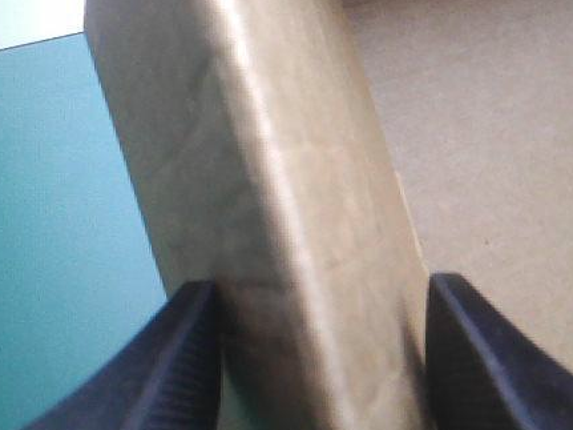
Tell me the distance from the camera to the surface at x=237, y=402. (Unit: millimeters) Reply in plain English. It's roughly 132 mm from the lens.
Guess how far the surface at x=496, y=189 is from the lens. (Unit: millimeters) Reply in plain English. The surface at x=496, y=189 sits about 207 mm away.
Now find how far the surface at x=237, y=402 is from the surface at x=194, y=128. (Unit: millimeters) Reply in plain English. The distance is about 56 mm.
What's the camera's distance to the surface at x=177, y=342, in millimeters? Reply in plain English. It's about 95 mm away.
